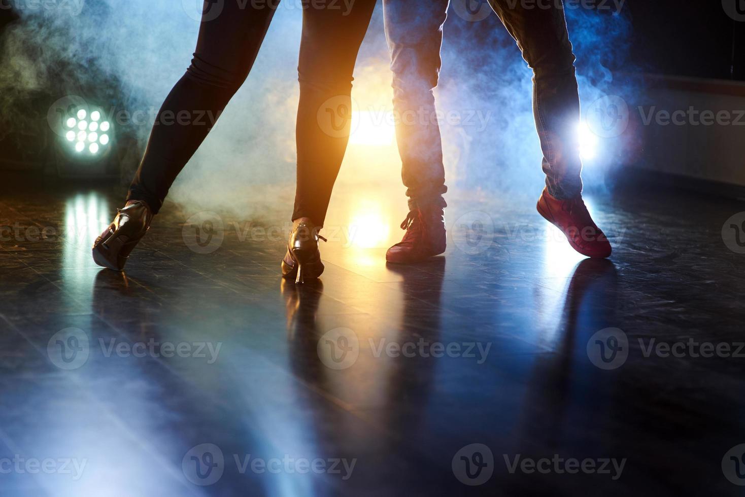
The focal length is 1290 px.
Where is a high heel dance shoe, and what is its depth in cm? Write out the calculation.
Location: (122, 235)
Opposite edges: (101, 265), (144, 203)
Span in the image = sqrt((144 - 101)**2 + (265 - 203)**2) = 75 px
Real span ~ 18.8 cm
Distance = focal length * real span / span in the image = 1290 * 18.8 / 75 = 323.4 cm
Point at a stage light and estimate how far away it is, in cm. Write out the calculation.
Location: (86, 132)
Opposite edges: (68, 108), (103, 154)
Span in the image = sqrt((103 - 68)**2 + (154 - 108)**2) = 58 px
Real span ~ 22.2 cm
Distance = focal length * real span / span in the image = 1290 * 22.2 / 58 = 493.8 cm
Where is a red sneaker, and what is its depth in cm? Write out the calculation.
Location: (575, 224)
Opposite edges: (542, 194), (609, 256)
Span in the image = sqrt((609 - 542)**2 + (256 - 194)**2) = 91 px
Real span ~ 25.8 cm
Distance = focal length * real span / span in the image = 1290 * 25.8 / 91 = 365.7 cm
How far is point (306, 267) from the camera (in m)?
3.214
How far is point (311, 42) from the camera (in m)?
3.179
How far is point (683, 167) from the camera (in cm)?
560.9
